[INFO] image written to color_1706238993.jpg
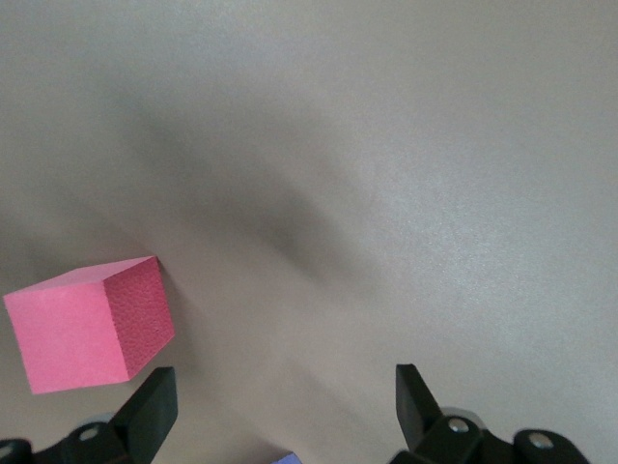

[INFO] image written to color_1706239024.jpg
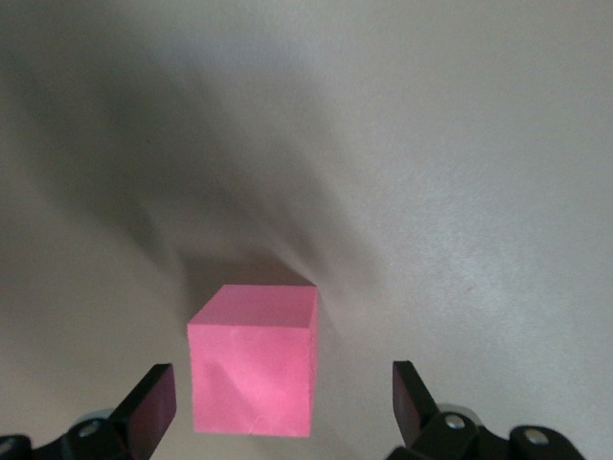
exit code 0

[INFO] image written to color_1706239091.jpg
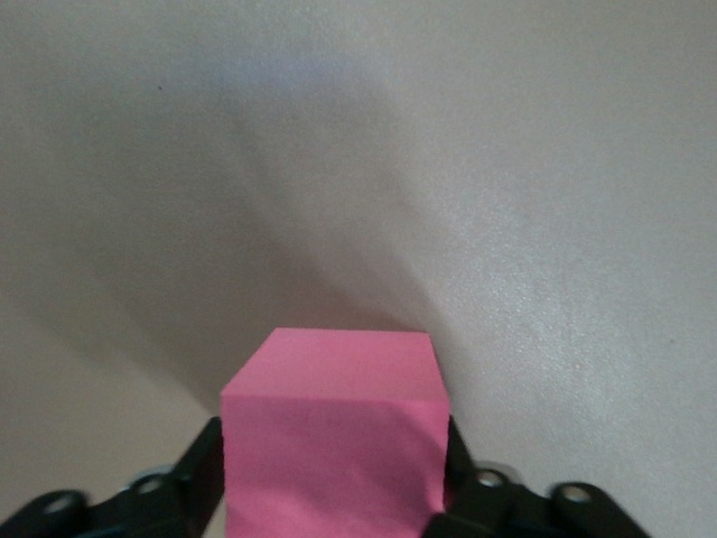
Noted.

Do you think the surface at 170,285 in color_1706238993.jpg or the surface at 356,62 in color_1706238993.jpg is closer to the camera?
Should be the surface at 356,62 in color_1706238993.jpg.

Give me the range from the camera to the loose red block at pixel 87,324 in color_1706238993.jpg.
The depth is 201 millimeters.

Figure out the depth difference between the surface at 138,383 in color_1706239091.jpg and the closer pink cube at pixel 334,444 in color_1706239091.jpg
64 millimeters farther.

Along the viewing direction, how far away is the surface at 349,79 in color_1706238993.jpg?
Roughly 224 millimeters from the viewpoint.

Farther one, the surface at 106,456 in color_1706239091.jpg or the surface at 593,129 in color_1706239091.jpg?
Looks like the surface at 106,456 in color_1706239091.jpg.

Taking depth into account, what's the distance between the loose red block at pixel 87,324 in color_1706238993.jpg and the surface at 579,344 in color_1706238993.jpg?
302 millimeters

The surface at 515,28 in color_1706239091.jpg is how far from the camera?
Somewhere near 147 millimeters.

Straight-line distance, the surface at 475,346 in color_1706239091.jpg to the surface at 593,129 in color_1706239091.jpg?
It's about 88 millimeters.

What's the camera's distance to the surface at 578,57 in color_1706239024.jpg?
193 millimeters or so.

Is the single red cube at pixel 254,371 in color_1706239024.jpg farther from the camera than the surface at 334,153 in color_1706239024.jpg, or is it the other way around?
The surface at 334,153 in color_1706239024.jpg is deeper.

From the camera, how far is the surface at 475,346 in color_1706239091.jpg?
166 millimeters.

